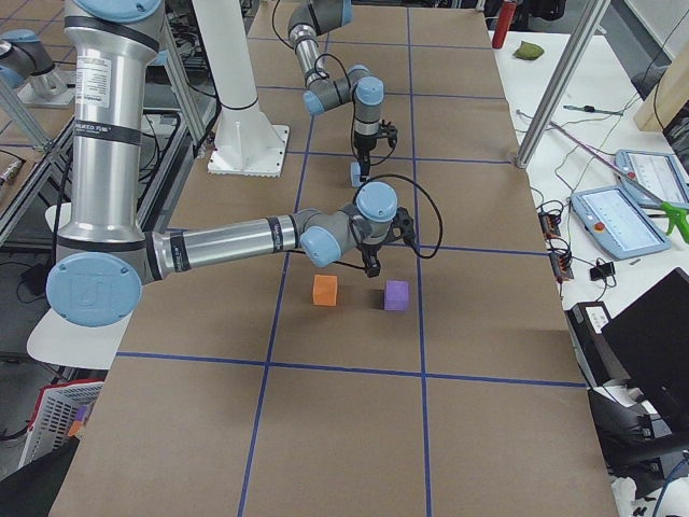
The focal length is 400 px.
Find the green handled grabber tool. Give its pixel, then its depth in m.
(678, 214), 1.321 m
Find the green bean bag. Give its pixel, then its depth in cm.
(526, 51), 204.3 cm
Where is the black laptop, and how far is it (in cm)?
(649, 340), 87.2 cm
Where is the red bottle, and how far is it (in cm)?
(506, 16), 197.0 cm
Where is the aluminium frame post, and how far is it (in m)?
(586, 30), 1.036 m
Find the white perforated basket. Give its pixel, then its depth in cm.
(57, 405), 163.4 cm
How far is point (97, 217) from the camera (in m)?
0.565
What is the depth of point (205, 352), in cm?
103.5
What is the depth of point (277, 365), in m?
1.018
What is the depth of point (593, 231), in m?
1.363
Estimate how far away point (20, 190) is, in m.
1.412
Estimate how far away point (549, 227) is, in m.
1.369
